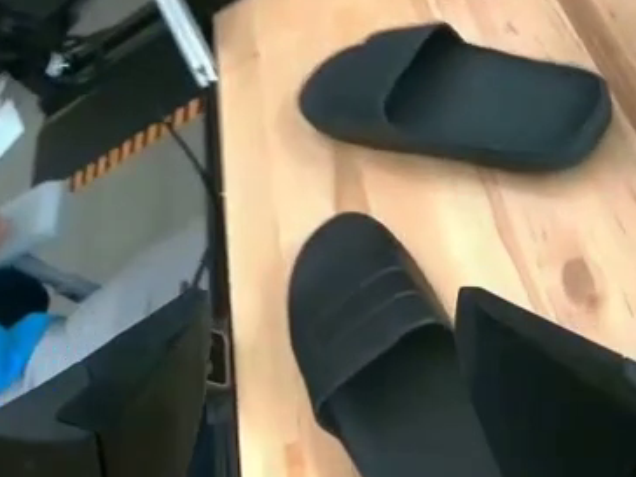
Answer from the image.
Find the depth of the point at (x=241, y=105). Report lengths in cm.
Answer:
Roughly 55.4 cm
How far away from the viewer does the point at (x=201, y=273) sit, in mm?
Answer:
Roughly 463 mm
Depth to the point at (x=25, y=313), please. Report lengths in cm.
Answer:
Roughly 91.0 cm
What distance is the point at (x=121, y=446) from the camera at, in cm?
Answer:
Roughly 6.2 cm
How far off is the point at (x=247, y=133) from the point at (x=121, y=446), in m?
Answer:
Roughly 0.491 m
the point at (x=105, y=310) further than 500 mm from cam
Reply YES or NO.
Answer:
YES
